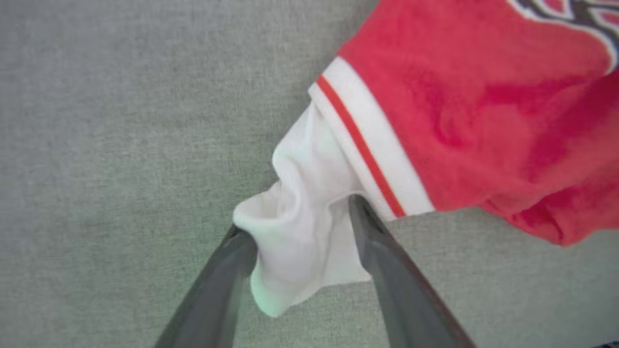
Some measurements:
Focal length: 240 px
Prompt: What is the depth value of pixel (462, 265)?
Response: Close to 0.124m.

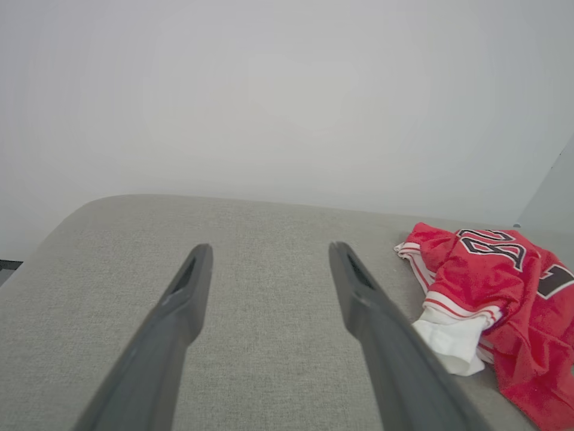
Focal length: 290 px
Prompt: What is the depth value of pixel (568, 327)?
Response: Close to 0.283m.

